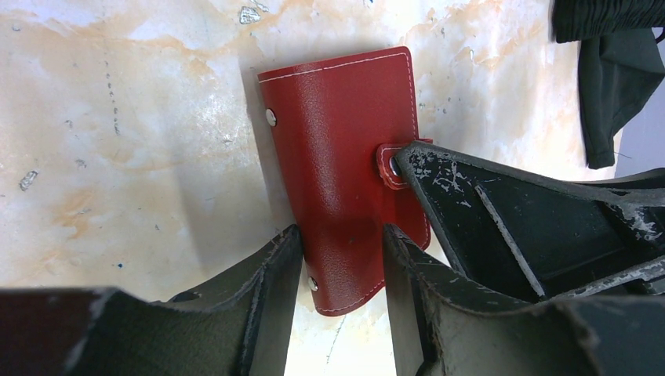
Using depth, how far is the spot at (x=81, y=219) from the spot at (x=126, y=173) (cm)? Number only. 1.9
What's the range from the camera to the spot at (x=390, y=302) (cm)? Number only. 11.8
Check whether the distance from the camera to the spot at (x=124, y=207) exceeds 20 cm. (Y/N) N.
How far away does the spot at (x=405, y=57) sit from the point where this was shot (cm)? Number only. 15.3
What's the range from the camera to the spot at (x=81, y=219) (cm)? Number only. 10.6
Measure the spot at (x=390, y=302) to the spot at (x=261, y=81), straight line. Report lengths in cm. Number only. 9.2
